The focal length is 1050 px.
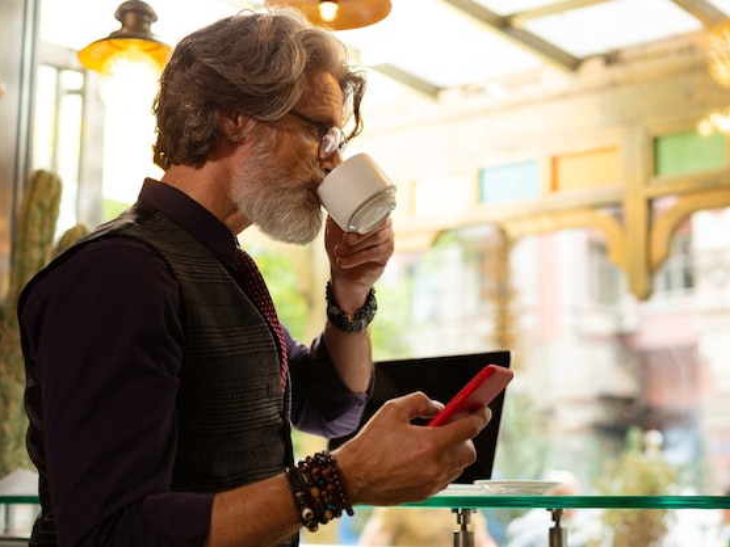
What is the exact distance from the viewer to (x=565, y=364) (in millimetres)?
5871

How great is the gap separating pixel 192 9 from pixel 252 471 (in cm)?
380

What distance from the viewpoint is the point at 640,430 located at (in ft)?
18.1

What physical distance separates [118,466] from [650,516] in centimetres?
423

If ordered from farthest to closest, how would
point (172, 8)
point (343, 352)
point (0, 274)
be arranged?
1. point (172, 8)
2. point (0, 274)
3. point (343, 352)

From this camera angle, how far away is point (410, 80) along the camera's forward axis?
6109mm

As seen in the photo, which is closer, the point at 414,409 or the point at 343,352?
the point at 414,409

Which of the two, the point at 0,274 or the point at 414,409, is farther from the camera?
the point at 0,274

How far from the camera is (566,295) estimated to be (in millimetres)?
5961

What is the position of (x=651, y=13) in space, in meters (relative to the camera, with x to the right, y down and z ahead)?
(1.40, -1.27, 5.12)

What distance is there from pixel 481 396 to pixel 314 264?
544 centimetres

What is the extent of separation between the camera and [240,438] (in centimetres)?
112

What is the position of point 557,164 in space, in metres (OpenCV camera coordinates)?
(1.08, -0.61, 5.91)

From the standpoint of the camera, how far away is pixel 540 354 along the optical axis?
5.89 meters

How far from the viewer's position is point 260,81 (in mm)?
1264

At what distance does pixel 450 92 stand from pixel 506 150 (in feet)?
1.66

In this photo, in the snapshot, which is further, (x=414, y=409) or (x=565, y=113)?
(x=565, y=113)

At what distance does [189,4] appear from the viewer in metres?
4.59

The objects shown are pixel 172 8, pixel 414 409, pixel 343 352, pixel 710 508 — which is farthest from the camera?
pixel 172 8

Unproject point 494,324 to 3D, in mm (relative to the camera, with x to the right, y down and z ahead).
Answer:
(748, 296, 6066)

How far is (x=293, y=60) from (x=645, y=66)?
14.9 ft

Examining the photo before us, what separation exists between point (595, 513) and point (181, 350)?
172 inches

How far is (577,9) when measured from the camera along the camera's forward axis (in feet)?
16.3
